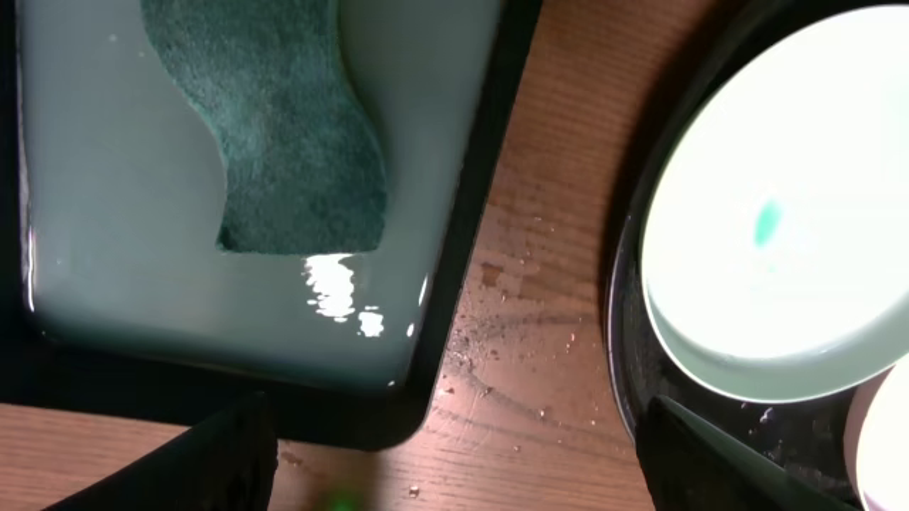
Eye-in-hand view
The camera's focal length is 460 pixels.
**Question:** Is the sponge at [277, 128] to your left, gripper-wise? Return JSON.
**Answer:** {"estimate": true}

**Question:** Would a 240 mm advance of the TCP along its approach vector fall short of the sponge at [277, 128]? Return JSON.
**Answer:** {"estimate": false}

